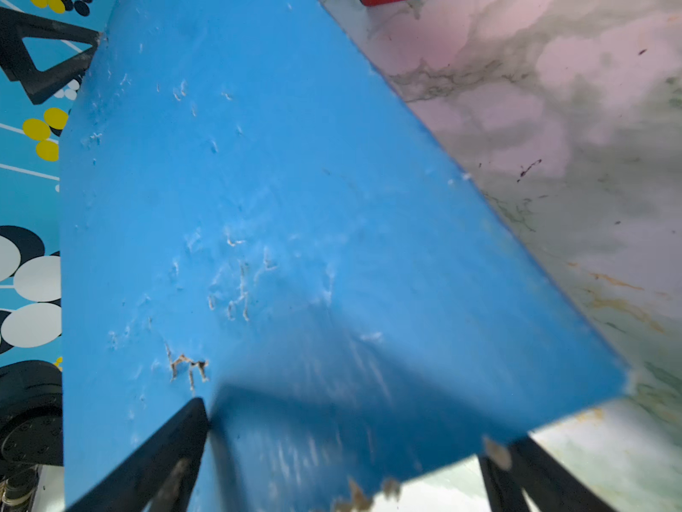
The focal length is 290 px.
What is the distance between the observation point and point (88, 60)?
0.799 ft

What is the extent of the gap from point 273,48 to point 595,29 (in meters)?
0.175

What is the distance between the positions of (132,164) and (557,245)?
0.793 ft

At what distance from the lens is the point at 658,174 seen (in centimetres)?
13.8

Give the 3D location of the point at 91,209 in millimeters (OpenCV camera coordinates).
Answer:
(-171, -30, 189)

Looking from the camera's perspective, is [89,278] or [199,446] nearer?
[199,446]

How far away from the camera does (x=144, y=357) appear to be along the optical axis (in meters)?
0.127

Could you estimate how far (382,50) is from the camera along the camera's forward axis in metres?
0.222

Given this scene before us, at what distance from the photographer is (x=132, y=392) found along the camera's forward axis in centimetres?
12.8

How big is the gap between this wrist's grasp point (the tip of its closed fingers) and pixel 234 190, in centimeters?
8.1

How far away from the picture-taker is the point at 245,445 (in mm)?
92

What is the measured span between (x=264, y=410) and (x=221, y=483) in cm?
3.1

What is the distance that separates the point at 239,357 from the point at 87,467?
0.120m

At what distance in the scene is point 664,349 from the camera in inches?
5.20

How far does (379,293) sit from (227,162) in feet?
0.260

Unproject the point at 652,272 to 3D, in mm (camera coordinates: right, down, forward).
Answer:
(143, 7, 136)

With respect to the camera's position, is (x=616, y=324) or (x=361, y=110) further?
(x=616, y=324)

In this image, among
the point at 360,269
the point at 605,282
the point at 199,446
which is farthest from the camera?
the point at 605,282

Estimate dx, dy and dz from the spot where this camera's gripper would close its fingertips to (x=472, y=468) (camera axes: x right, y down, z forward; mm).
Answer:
(76, 62, 68)

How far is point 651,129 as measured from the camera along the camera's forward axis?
141 millimetres

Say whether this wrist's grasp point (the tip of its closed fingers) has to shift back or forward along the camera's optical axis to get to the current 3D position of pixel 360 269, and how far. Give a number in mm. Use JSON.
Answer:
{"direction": "back", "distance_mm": 25}

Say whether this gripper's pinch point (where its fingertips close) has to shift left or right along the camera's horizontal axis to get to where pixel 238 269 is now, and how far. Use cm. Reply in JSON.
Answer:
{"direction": "left", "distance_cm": 3.3}

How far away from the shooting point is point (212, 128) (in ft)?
0.390

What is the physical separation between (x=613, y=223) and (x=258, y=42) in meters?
0.180

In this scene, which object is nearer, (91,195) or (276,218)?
(276,218)

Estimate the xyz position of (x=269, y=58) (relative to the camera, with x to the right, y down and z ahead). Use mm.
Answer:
(-26, -67, 102)

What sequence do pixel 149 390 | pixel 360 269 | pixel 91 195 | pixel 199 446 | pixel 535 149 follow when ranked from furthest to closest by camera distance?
pixel 91 195, pixel 535 149, pixel 149 390, pixel 199 446, pixel 360 269
